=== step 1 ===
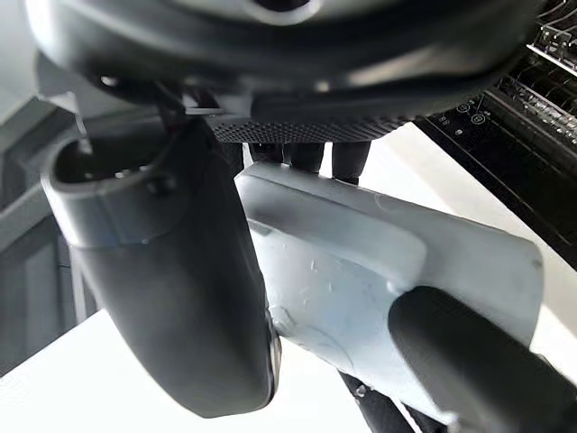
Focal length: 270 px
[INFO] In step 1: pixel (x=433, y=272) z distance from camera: 0.08 m
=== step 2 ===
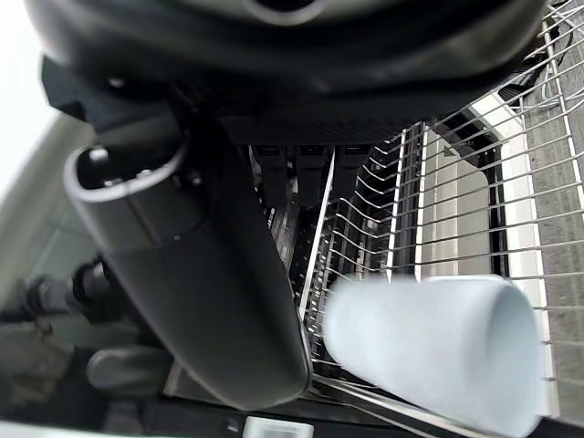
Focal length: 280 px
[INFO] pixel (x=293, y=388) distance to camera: 0.09 m
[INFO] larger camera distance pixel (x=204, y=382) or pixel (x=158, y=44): pixel (x=204, y=382)
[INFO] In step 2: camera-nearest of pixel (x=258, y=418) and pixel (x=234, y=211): pixel (x=234, y=211)
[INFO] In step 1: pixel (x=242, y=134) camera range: 0.08 m
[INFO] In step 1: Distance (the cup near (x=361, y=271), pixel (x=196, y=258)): 0.05 m
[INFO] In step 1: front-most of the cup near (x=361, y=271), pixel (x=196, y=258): pixel (x=196, y=258)
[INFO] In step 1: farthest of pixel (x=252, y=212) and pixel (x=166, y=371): pixel (x=252, y=212)
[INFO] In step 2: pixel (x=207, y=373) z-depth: 0.08 m
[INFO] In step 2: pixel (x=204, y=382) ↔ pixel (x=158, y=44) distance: 0.08 m
